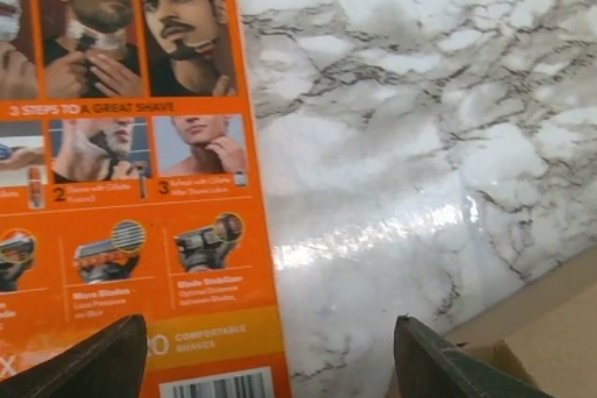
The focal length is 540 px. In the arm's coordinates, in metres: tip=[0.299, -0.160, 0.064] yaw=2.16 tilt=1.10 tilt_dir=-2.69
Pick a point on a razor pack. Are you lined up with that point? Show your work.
Razor pack: pixel (98, 134)
Spot straight below the gripper: (251, 336)
Error right in the picture ≈ -0.052 m
Error up in the picture ≈ 0.063 m
Picture right, in the arm's axes = (cos(yaw), sin(yaw)) = (cos(2.16), sin(2.16)) = (-0.556, 0.831)
Picture up, in the arm's axes = (-sin(yaw), cos(yaw)) = (-0.831, -0.556)
Move = error right * picture right + error up * picture up = -0.052 * (-0.556, 0.831) + 0.063 * (-0.831, -0.556) = (-0.023, -0.078) m
Goal = tip + move = (0.299, -0.160) + (-0.023, -0.078) = (0.276, -0.238) m
Length of the move = sqrt((-0.023)^2 + (-0.078)^2) = 0.081 m
Lined up (within 0.02 m)? 0.081 >= 0.02, so no
